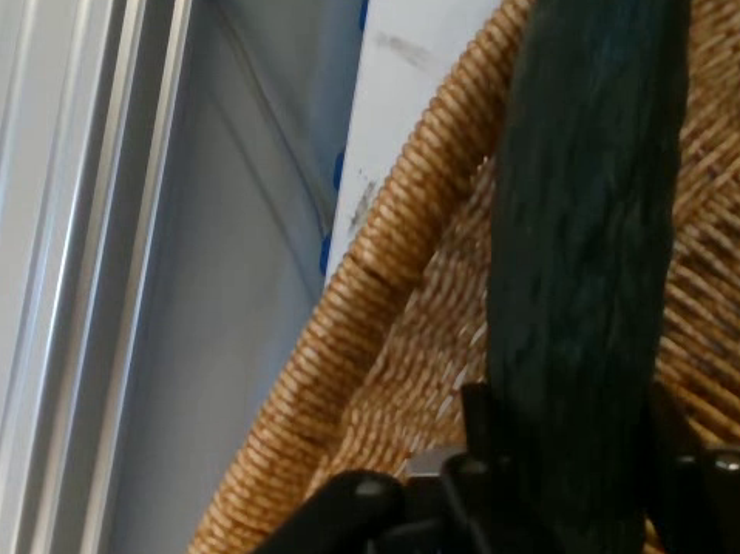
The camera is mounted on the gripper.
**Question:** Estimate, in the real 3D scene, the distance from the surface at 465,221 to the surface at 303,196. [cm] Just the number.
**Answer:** 45.5

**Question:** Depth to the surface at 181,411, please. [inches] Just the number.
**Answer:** 22.7

